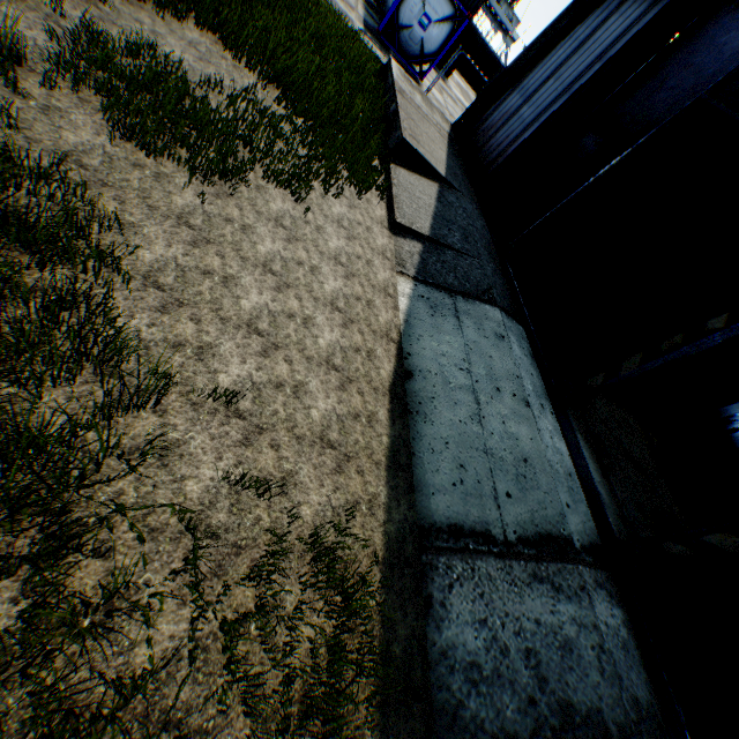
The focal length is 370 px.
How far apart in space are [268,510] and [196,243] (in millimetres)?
2878

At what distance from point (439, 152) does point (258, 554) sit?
37.1ft

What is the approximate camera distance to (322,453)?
371 cm

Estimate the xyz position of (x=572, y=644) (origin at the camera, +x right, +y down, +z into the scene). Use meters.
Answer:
(2.16, 2.93, 3.94)

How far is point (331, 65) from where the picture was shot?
9.66 metres

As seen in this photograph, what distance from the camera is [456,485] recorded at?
4551mm

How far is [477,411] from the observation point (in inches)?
214

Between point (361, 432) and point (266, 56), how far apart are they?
23.4 feet

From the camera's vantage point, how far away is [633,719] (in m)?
3.75

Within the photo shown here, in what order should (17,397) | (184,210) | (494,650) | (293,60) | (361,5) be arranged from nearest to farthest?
(17,397) < (494,650) < (184,210) < (293,60) < (361,5)

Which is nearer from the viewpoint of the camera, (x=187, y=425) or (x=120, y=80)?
(x=187, y=425)

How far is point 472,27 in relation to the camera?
2406cm

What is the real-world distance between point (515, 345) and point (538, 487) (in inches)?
111

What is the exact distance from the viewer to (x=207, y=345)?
3.45 meters

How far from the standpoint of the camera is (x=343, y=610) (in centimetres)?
292

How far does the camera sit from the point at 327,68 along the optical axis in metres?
8.70

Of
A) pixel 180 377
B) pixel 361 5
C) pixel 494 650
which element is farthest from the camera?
pixel 361 5

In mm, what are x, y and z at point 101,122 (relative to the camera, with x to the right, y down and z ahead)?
(-2848, -2615, 3920)

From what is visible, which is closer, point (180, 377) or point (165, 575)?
point (165, 575)

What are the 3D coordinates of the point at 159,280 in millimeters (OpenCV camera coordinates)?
(-1963, -838, 3461)

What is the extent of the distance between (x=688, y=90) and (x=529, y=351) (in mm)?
6648

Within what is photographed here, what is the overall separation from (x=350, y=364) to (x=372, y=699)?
3182mm

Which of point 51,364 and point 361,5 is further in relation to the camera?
point 361,5
